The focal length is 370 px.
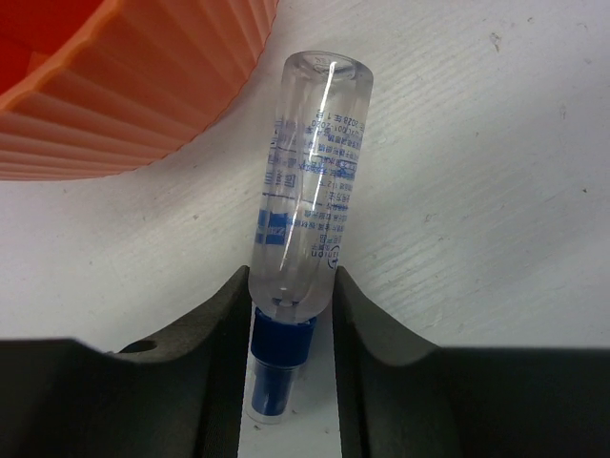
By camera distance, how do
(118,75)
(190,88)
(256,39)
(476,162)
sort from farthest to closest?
(476,162)
(256,39)
(190,88)
(118,75)

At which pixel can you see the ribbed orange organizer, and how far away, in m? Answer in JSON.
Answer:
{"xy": [125, 77], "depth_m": 0.072}

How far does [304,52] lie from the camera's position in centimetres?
13.0

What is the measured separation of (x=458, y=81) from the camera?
0.142 meters

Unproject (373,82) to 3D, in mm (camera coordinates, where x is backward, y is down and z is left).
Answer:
(-140, -57, -24)

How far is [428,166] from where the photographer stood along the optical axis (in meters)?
0.146

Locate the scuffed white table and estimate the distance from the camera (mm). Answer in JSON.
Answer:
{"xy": [496, 191], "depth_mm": 145}

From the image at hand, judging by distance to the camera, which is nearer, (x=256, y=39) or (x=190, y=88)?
(x=190, y=88)

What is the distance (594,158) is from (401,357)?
13.1 centimetres

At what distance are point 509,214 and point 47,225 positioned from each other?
0.191 m

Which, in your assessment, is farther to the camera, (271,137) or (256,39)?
(271,137)

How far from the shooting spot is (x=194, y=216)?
0.499 ft

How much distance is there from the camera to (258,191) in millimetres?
150

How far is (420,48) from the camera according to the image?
0.142 meters

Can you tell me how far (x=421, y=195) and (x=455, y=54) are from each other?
0.055 m

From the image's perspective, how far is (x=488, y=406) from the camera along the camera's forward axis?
0.101 ft

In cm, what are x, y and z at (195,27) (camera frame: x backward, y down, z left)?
(-7.8, -4.3, 2.4)

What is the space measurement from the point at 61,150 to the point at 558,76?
0.546 ft

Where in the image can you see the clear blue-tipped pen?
(310, 182)

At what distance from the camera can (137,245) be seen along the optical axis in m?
0.155
